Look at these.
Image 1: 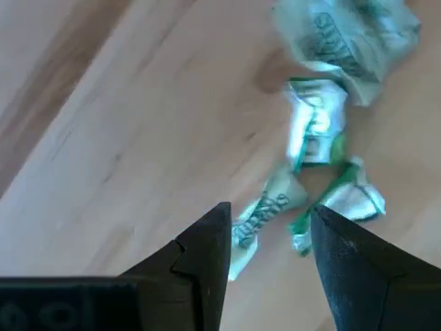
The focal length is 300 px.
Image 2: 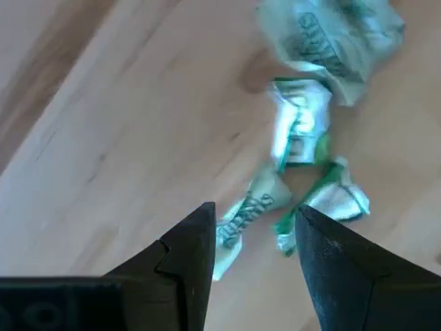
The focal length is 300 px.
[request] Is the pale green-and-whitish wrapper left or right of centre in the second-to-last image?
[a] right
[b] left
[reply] a
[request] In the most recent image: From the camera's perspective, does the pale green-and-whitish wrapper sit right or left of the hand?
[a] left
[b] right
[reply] b
